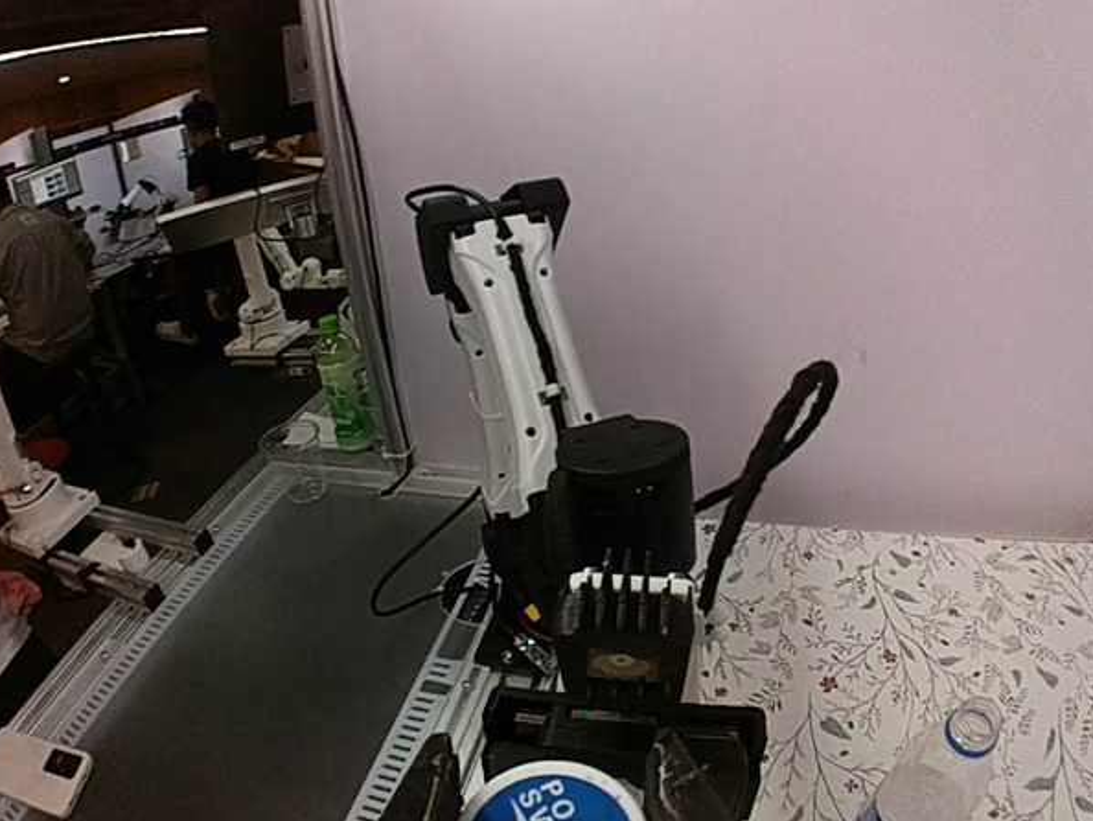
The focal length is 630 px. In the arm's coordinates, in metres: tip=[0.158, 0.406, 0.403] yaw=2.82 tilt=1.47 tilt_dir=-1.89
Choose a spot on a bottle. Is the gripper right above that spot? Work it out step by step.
Bottle: pixel (937, 783)
Going straight down, the gripper lands: below the picture
Error right in the picture ~ 0.186 m
Error up in the picture ~ 0.067 m
Picture right, in the arm's axes = (cos(yaw), sin(yaw)) = (cos(2.82), sin(2.82)) = (-0.949, 0.316)
Picture up, in the arm's axes = (-sin(yaw), cos(yaw)) = (-0.316, -0.949)
Move = error right * picture right + error up * picture up = 0.186 * (-0.949, 0.316) + 0.067 * (-0.316, -0.949) = (-0.198, -0.005) m
Goal = tip + move = (0.158, 0.406) + (-0.198, -0.005) = (-0.040, 0.401) m
Length of the move = sqrt((-0.198)**2 + (-0.005)**2) = 0.198 m
Lined up (within 0.02 m)? 0.198 >= 0.02, so no
